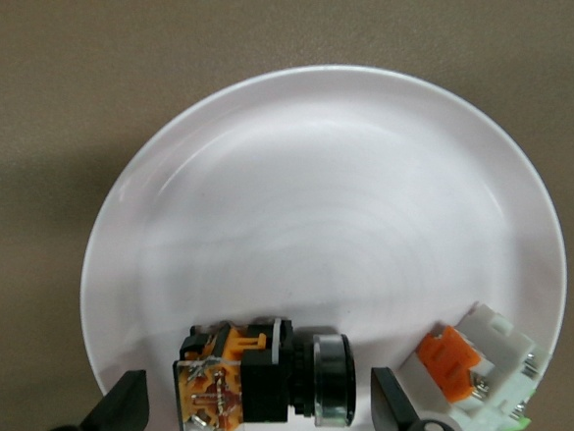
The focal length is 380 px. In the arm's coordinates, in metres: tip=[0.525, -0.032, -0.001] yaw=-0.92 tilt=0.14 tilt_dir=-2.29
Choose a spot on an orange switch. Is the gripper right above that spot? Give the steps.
Orange switch: at (261, 377)
Going straight down, the gripper lands at: (258, 375)
Offset right in the picture ≈ 0.002 m
Offset up in the picture ≈ 0.015 m
Picture right, in the arm's axes = (cos(yaw), sin(yaw)) = (cos(-0.92), sin(-0.92)) = (0.606, -0.796)
Picture up, in the arm's axes = (-sin(yaw), cos(yaw)) = (0.796, 0.606)
Move = offset right * picture right + offset up * picture up = 0.002 * (0.606, -0.796) + 0.015 * (0.796, 0.606) = (0.013, 0.007) m
New position = tip + move = (0.525, -0.032) + (0.013, 0.007) = (0.538, -0.025) m
Distance to move = sqrt(0.013^2 + 0.007^2) = 0.015 m
Lined up (within 0.02 m)? 0.015 < 0.02, so yes
